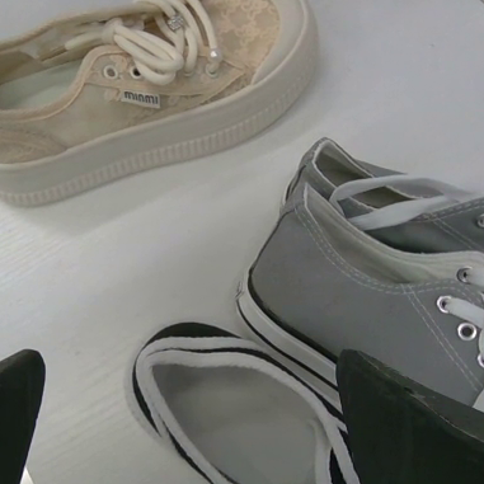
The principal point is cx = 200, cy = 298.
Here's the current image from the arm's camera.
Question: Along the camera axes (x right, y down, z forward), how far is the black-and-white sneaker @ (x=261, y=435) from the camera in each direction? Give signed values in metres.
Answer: (0.036, 0.081, 0.296)

